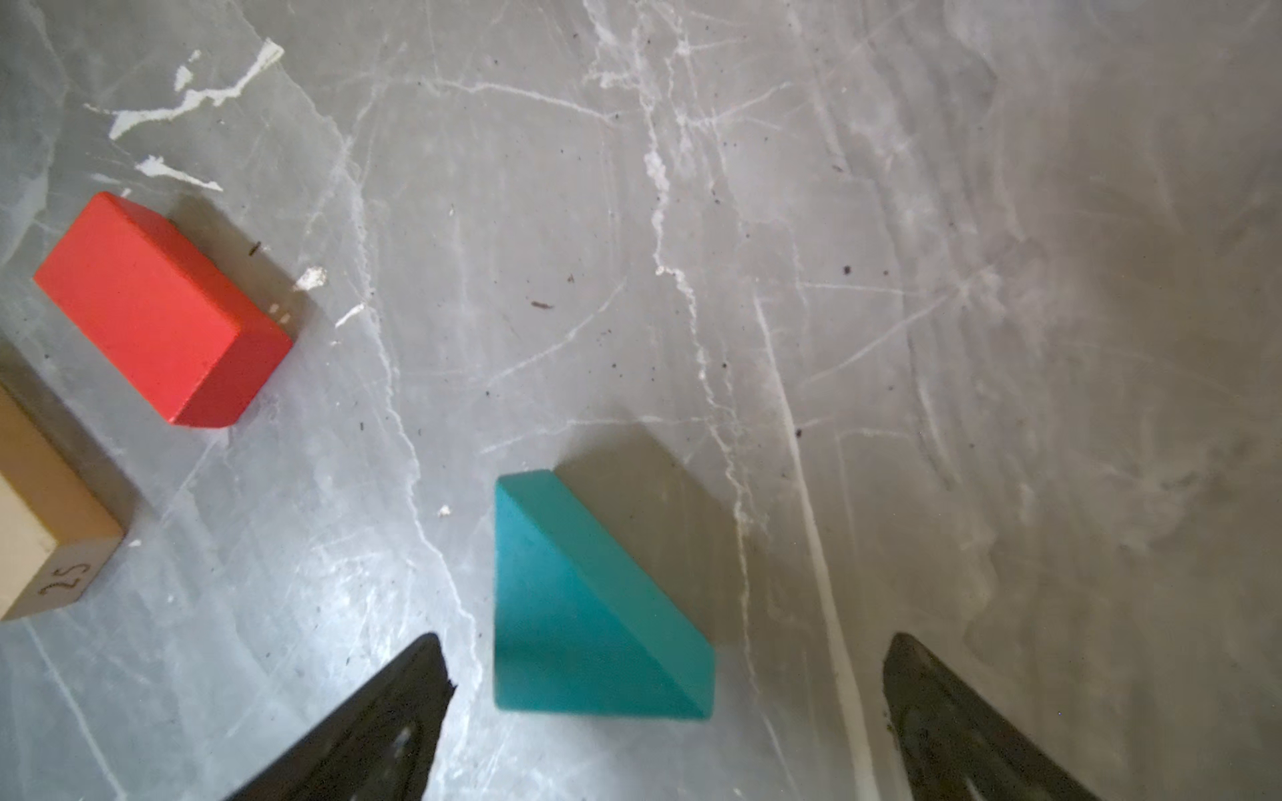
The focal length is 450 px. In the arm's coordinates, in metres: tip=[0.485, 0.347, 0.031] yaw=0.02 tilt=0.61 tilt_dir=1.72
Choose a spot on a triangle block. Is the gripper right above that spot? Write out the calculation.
Triangle block: at (598, 649)
Going straight down, the gripper lands at: (647, 656)
Gap right in the picture ≈ -0.010 m
Gap up in the picture ≈ 0.003 m
Picture right, in the arm's axes = (cos(yaw), sin(yaw)) = (cos(0.02), sin(0.02)) = (1.000, 0.020)
Picture up, in the arm's axes = (-sin(yaw), cos(yaw)) = (-0.020, 1.000)
Move = gap right × picture right + gap up × picture up = -0.010 × (1.000, 0.020) + 0.003 × (-0.020, 1.000) = (-0.010, 0.003) m
Target = tip + move = (0.485, 0.347) + (-0.010, 0.003) = (0.475, 0.350) m
Length of the move = √((-0.010)² + 0.003²) = 0.010 m
Lined up (within 0.02 m)? 0.010 < 0.02, so yes
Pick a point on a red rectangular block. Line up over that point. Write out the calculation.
Red rectangular block: at (140, 290)
Going straight down, the gripper lands at: (647, 656)
Gap right in the picture ≈ -0.135 m
Gap up in the picture ≈ 0.079 m
Picture right, in the arm's axes = (cos(yaw), sin(yaw)) = (cos(0.02), sin(0.02)) = (1.000, 0.020)
Picture up, in the arm's axes = (-sin(yaw), cos(yaw)) = (-0.020, 1.000)
Move = gap right × picture right + gap up × picture up = -0.135 × (1.000, 0.020) + 0.079 × (-0.020, 1.000) = (-0.137, 0.076) m
Target = tip + move = (0.485, 0.347) + (-0.137, 0.076) = (0.348, 0.423) m
Length of the move = √((-0.137)² + 0.076²) = 0.157 m
Lined up to begin with (within 0.02 m)? 0.157 ≥ 0.02, so no
